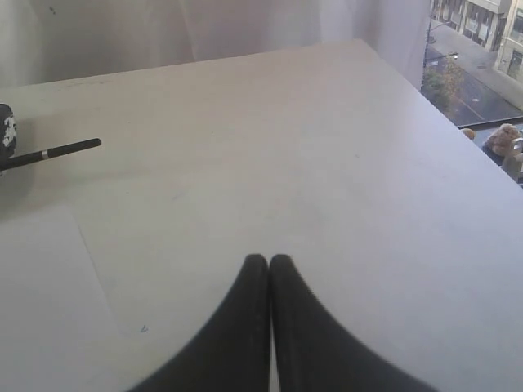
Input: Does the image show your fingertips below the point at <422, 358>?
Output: No
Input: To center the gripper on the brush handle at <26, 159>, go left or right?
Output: Left
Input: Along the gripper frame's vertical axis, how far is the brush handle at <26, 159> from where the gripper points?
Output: Down: 5.2 cm
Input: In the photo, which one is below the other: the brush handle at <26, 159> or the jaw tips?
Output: The jaw tips
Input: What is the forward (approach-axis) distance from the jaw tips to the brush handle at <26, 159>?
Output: 29.2 cm
